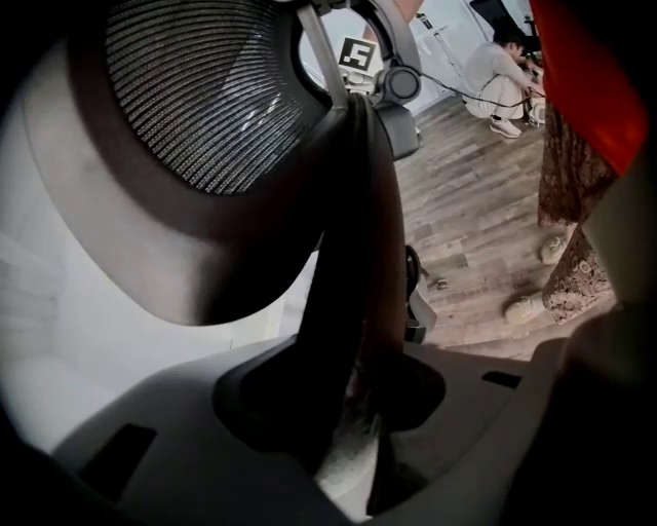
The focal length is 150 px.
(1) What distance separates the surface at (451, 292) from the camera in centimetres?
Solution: Around 73.6 cm
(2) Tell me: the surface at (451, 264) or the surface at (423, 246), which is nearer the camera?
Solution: The surface at (451, 264)
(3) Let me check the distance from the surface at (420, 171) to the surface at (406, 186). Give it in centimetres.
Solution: Around 20.4 cm
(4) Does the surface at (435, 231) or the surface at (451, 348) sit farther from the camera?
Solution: The surface at (435, 231)
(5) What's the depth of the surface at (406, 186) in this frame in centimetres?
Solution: Around 125.0 cm
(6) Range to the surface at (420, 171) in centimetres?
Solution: Around 117.3 cm
